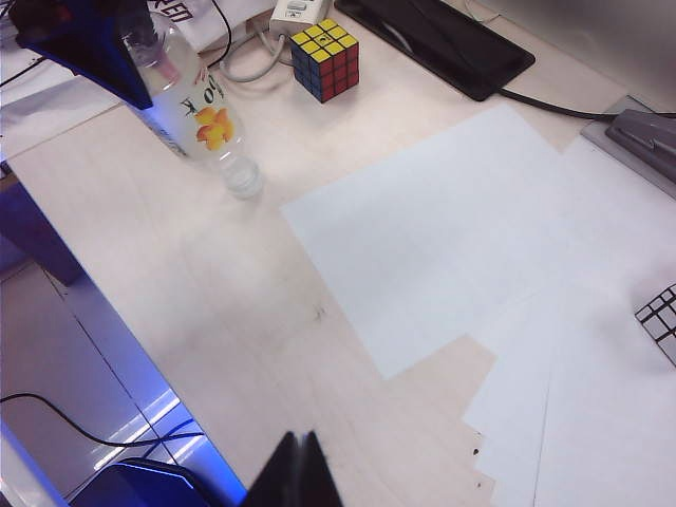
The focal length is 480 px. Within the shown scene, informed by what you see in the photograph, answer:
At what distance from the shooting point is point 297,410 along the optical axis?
0.402 m

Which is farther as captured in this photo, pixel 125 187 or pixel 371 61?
pixel 371 61

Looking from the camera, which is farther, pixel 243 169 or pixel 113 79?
pixel 243 169

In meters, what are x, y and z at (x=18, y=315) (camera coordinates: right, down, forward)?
(-0.861, 0.168, 1.276)

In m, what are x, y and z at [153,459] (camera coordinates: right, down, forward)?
(-0.431, 0.471, 1.093)

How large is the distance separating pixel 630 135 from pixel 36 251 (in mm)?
1218

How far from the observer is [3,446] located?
392mm

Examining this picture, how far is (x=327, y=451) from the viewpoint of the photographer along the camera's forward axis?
386 mm

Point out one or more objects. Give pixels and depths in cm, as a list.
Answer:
- bottle [195, 116]: 37.3 cm

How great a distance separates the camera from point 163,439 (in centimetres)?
111.5

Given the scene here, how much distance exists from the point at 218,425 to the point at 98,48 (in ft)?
0.954

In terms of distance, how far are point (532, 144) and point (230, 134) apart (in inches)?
13.21

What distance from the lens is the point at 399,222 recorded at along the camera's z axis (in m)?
0.494

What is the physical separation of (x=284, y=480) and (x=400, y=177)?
46.1 centimetres

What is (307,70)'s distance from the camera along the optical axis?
1.836ft

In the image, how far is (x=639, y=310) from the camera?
0.432m

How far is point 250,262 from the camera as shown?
18.64 inches

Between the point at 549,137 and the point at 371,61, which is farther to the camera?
the point at 371,61
